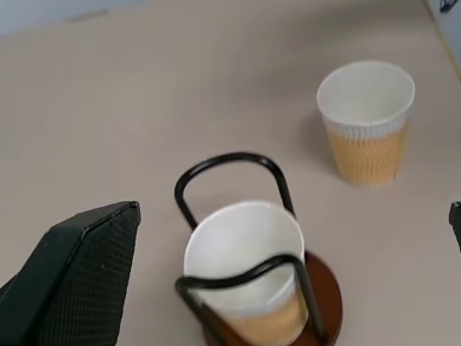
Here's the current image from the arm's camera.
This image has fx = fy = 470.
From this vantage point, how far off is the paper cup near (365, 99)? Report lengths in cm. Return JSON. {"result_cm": 37.7}
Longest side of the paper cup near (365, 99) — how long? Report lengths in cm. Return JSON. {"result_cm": 9.7}
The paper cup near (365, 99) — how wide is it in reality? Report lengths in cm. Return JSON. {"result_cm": 5.7}
